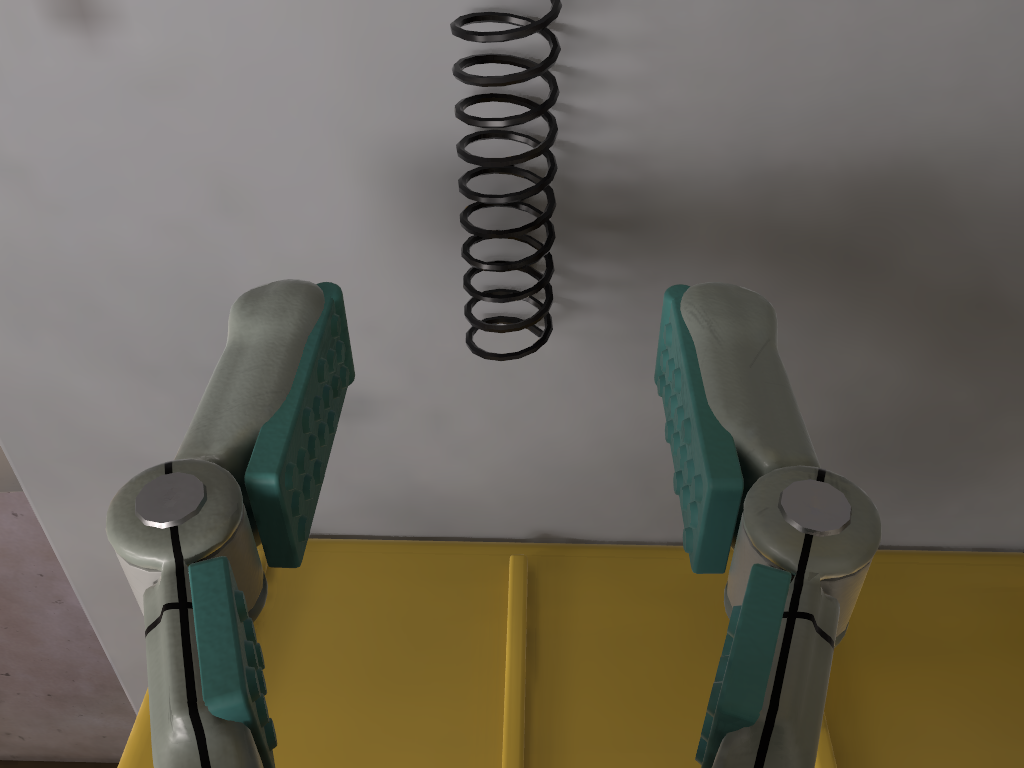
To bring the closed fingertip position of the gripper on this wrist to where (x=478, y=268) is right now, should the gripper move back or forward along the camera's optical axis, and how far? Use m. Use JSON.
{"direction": "forward", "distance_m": 0.040}

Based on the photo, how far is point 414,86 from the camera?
0.154 m

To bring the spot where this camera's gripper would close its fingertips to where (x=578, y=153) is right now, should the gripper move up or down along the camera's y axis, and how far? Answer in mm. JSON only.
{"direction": "up", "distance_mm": 37}

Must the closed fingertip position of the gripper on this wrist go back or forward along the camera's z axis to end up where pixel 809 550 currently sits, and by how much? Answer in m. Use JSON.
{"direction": "back", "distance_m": 0.031}

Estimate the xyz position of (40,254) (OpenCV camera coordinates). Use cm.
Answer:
(-8.6, -2.4, 17.8)

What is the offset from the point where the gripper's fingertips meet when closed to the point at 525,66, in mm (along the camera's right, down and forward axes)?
(3, -48, 29)

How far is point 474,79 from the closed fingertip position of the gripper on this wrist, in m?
0.046

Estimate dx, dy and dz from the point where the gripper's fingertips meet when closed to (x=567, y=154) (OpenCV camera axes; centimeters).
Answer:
(1.0, -3.7, 4.1)

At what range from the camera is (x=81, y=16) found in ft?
0.486

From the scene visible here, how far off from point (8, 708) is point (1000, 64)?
233.3 centimetres

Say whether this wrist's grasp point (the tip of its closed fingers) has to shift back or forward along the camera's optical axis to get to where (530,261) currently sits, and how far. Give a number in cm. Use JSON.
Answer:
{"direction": "forward", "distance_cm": 3.8}

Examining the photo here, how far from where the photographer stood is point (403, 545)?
0.225m

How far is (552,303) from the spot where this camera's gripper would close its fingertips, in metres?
0.064

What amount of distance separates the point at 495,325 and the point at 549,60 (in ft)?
0.152

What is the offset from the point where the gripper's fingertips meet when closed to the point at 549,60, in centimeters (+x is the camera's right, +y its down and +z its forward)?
(0.7, -4.5, 1.8)

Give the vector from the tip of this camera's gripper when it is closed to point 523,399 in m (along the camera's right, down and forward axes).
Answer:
(0.004, 0.004, 0.078)

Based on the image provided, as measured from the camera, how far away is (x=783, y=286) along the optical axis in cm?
17.8

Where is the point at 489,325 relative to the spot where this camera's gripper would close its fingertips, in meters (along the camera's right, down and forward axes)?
(-0.003, -0.009, 0.047)

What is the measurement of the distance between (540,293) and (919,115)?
70 mm

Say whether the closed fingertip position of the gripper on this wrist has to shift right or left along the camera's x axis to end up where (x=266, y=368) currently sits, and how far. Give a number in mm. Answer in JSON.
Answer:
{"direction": "left", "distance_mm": 26}
